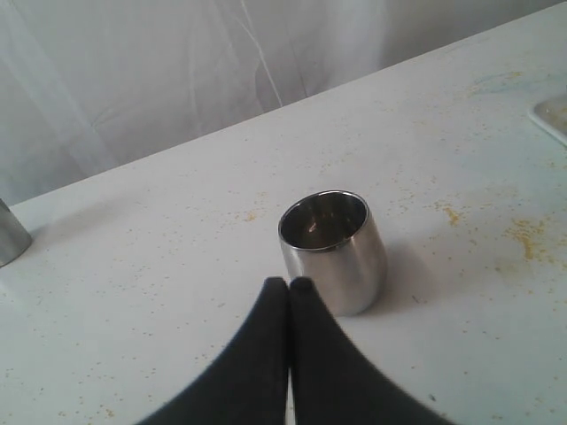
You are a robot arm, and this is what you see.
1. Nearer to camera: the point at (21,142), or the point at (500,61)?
The point at (500,61)
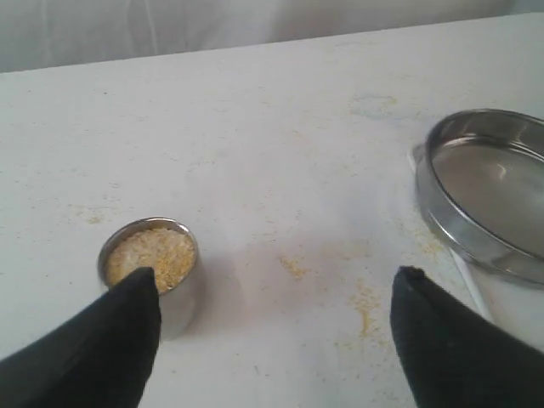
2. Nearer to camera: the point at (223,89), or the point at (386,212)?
The point at (386,212)
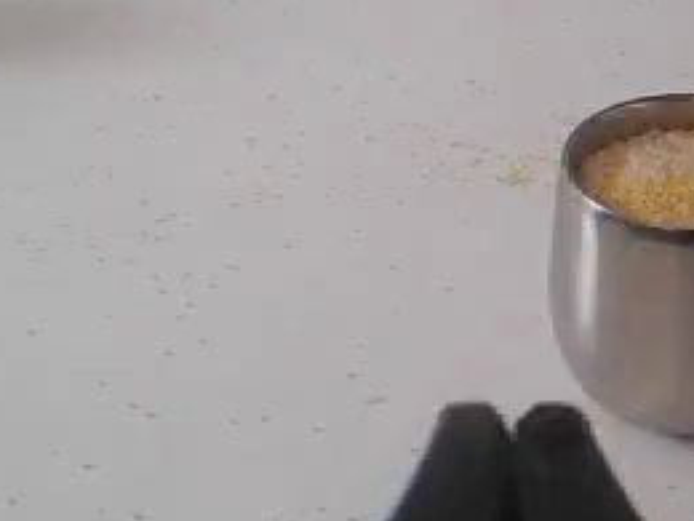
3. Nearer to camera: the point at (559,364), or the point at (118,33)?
The point at (559,364)
